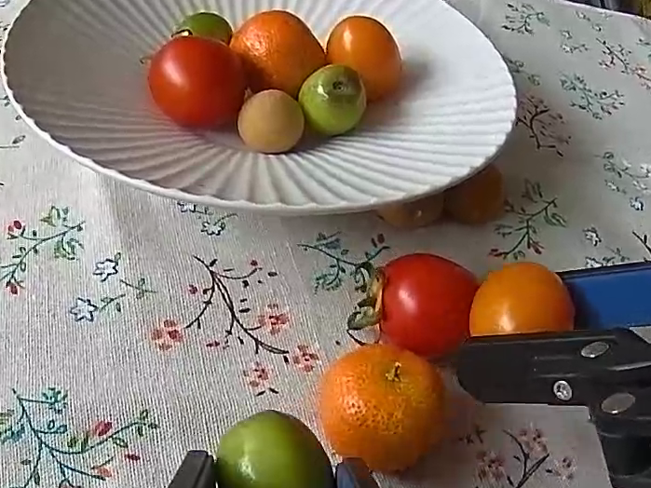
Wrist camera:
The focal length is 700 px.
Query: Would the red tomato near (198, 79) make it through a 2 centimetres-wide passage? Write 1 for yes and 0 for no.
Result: 0
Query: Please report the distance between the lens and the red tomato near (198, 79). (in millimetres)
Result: 252 millimetres
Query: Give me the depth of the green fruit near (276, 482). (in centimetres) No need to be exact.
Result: 14 centimetres
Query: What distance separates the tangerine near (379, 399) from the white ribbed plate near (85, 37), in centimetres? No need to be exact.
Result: 20 centimetres
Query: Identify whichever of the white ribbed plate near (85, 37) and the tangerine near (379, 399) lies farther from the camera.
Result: The white ribbed plate
